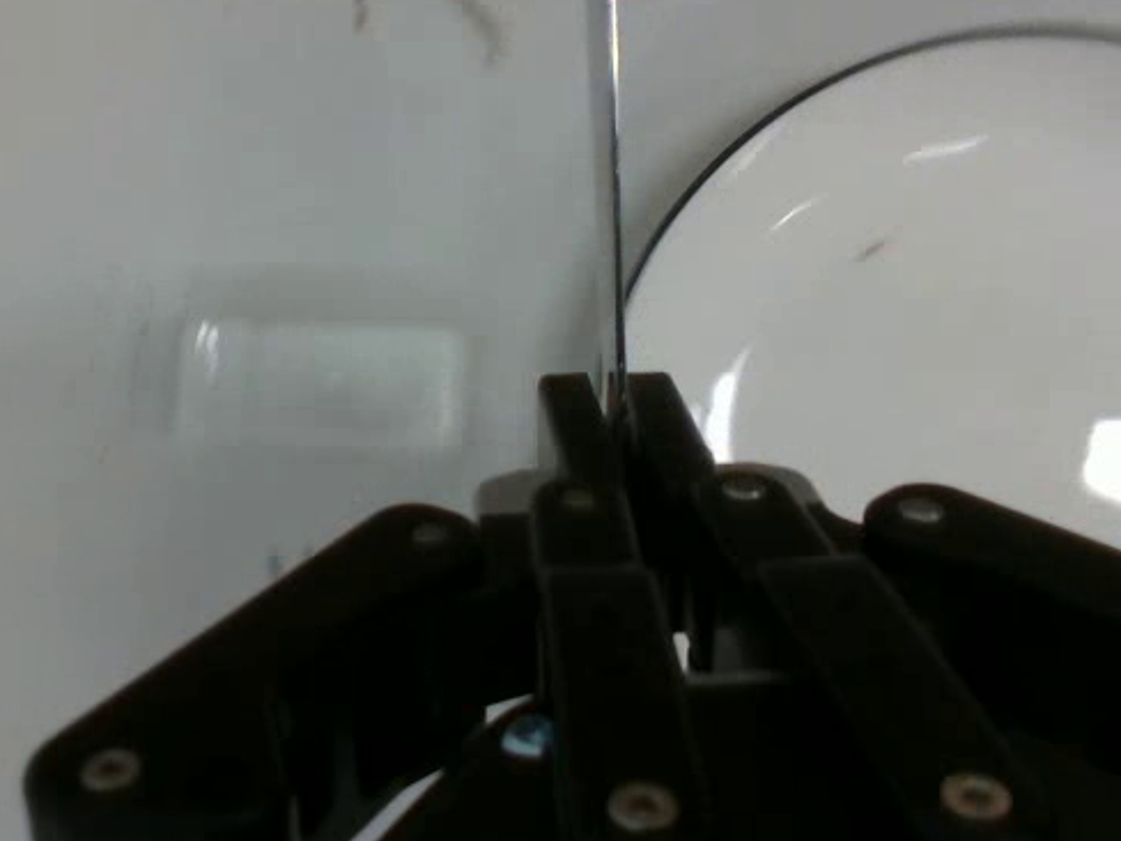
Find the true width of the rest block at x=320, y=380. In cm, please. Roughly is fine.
3 centimetres
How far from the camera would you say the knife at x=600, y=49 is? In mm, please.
358 millimetres
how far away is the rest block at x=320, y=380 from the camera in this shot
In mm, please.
364 millimetres
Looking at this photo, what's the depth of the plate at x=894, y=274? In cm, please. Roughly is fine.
33 centimetres
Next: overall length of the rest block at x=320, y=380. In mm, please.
78 millimetres
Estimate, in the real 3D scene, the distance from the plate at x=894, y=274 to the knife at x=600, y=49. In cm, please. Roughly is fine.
9 centimetres
